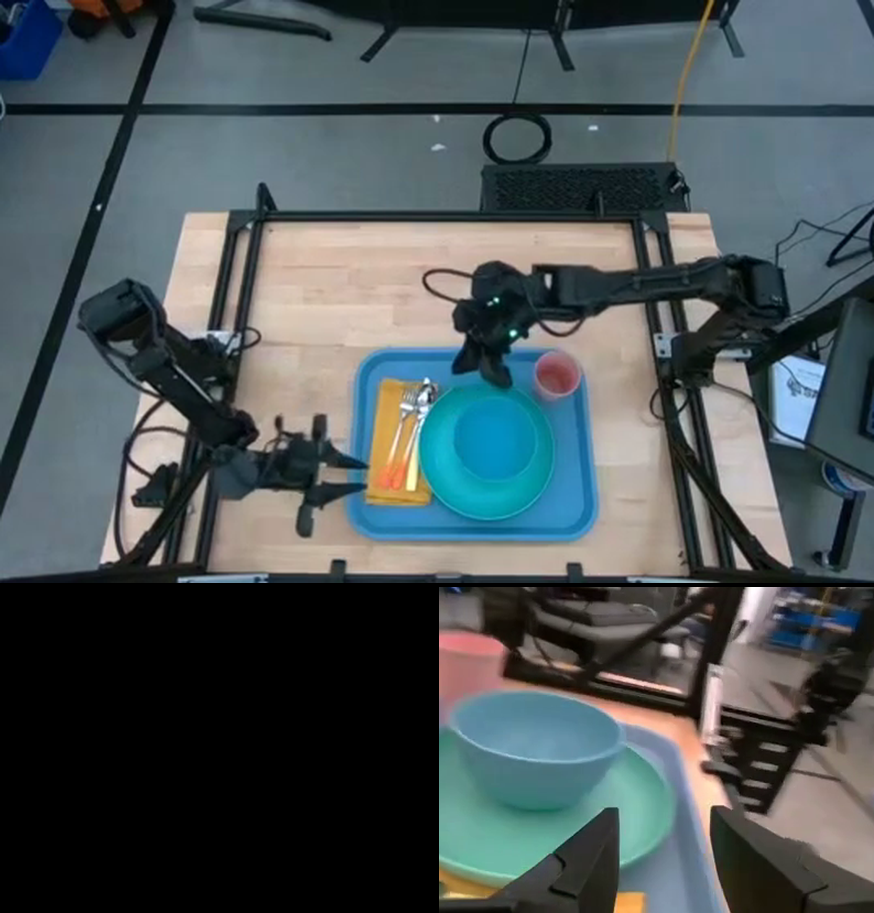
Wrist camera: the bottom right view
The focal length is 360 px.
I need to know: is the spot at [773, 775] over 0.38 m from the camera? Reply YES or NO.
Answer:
YES
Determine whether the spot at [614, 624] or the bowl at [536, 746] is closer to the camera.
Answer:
the bowl at [536, 746]
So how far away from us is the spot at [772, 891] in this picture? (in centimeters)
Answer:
around 7.1 cm
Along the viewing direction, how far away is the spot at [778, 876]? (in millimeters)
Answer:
around 68 mm
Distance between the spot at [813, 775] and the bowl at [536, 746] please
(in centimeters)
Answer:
around 280.9 cm
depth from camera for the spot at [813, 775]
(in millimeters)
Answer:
around 2836 mm
